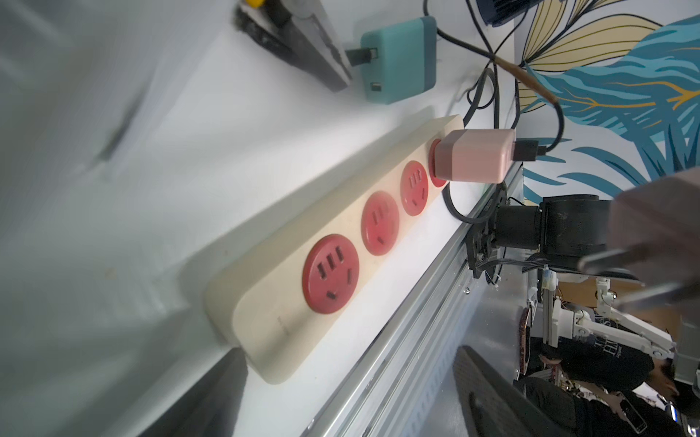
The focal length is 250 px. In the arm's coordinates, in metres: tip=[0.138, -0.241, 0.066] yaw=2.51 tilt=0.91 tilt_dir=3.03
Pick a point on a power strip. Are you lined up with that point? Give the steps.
Power strip: at (275, 301)
Where the gripper would land if lowered straight down: (304, 330)
Gap right in the image ≈ -0.015 m
Gap up in the image ≈ 0.017 m
Image right, in the arm's axes = (cos(yaw), sin(yaw)) = (cos(2.51), sin(2.51)) = (-0.807, 0.590)
Image up, in the arm's axes = (-sin(yaw), cos(yaw)) = (-0.590, -0.807)
Move = gap right × image right + gap up × image up = -0.015 × (-0.807, 0.590) + 0.017 × (-0.590, -0.807) = (0.002, -0.023) m
Goal = tip + move = (0.138, -0.241) + (0.002, -0.023) = (0.140, -0.264) m
Distance to move = √(0.002² + (-0.023)²) = 0.023 m
Lined up (within 0.02 m)? 0.023 ≥ 0.02, so no
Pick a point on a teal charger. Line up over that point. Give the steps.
Teal charger: at (399, 70)
Where the gripper would land if lowered straight down: (304, 330)
Gap right in the image ≈ 0.073 m
Gap up in the image ≈ 0.134 m
Image right, in the arm's axes = (cos(yaw), sin(yaw)) = (cos(2.51), sin(2.51)) = (-0.807, 0.590)
Image up, in the arm's axes = (-sin(yaw), cos(yaw)) = (-0.590, -0.807)
Move = gap right × image right + gap up × image up = 0.073 × (-0.807, 0.590) + 0.134 × (-0.590, -0.807) = (-0.138, -0.065) m
Goal = tip + move = (0.138, -0.241) + (-0.138, -0.065) = (0.000, -0.306) m
Distance to move = √((-0.138)² + (-0.065)²) = 0.153 m
Lined up before the move (within 0.02 m)? 0.153 ≥ 0.02, so no
